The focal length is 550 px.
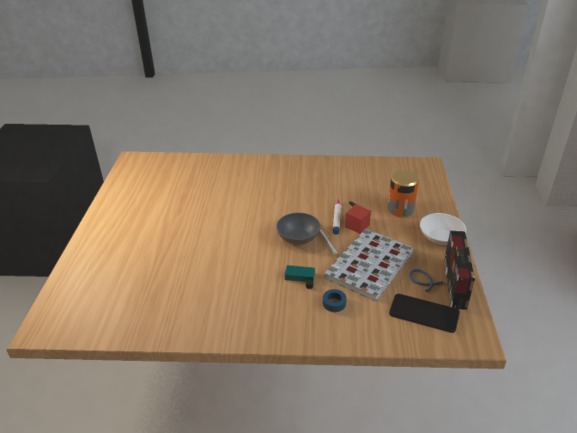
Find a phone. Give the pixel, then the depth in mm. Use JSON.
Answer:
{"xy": [424, 313], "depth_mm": 1202}

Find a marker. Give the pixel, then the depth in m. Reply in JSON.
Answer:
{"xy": [337, 218], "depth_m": 1.466}

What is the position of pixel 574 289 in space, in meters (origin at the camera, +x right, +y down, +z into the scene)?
(1.167, 0.299, 2.202)

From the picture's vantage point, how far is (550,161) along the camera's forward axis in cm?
262.2

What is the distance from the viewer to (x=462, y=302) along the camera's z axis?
3.956 ft

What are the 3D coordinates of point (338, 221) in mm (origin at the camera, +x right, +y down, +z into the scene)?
(133, 12, 1459)

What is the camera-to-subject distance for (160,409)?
5.946 ft

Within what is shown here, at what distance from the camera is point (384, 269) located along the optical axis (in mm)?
1303

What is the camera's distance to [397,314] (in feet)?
3.936

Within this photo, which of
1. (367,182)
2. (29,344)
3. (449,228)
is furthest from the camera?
(367,182)

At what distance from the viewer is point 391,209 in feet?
4.899

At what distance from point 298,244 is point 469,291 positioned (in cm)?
42.9

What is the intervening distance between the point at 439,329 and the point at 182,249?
653 mm

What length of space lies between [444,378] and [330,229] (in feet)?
2.605

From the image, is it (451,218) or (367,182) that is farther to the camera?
(367,182)

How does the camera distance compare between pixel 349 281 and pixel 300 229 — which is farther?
pixel 300 229

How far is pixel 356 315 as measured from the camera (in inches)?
47.70

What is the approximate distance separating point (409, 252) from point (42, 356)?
33.54 inches

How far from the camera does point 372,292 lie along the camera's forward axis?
1.242 m
